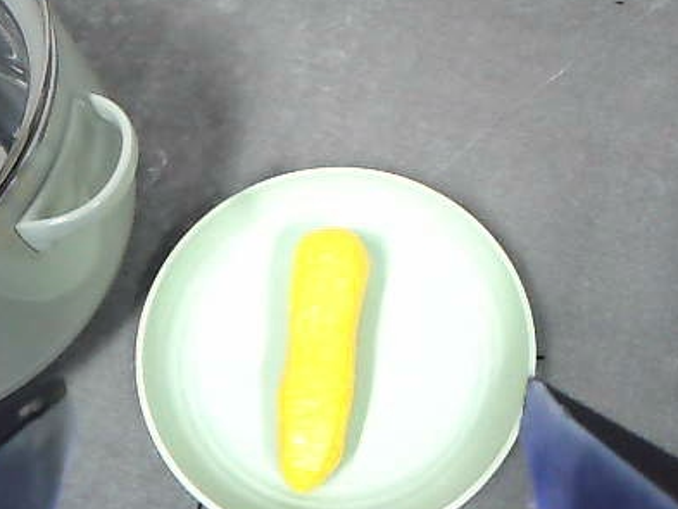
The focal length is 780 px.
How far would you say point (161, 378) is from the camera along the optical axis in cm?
39.4

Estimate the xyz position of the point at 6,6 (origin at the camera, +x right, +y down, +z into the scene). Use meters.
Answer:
(-0.162, -0.121, 0.372)

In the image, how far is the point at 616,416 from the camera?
1.286ft

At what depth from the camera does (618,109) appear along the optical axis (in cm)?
46.8

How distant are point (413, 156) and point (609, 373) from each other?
0.16 metres

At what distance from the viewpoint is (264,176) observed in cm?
46.4

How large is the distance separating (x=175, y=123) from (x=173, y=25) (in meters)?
0.08

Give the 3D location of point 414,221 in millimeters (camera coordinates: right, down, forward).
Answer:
(41, -18, 428)

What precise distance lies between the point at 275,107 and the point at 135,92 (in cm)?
9.3

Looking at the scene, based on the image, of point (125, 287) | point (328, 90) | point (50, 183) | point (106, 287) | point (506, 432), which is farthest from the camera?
point (328, 90)

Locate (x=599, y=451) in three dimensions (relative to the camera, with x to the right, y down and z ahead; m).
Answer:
(0.035, 0.026, 0.107)

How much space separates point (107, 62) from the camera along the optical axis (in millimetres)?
507

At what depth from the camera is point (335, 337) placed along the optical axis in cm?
37.8

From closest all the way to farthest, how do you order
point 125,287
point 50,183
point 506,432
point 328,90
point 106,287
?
point 50,183 < point 506,432 < point 106,287 < point 125,287 < point 328,90

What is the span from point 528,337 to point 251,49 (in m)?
0.26

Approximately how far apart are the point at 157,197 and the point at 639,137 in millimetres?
283

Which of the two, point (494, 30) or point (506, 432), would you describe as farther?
point (494, 30)

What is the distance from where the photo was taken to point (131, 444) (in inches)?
15.66

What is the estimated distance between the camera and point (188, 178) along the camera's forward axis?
466mm

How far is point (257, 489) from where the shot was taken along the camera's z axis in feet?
1.24

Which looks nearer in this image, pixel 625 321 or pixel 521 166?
pixel 625 321

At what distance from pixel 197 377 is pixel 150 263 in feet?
0.26

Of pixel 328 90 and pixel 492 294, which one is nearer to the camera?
pixel 492 294
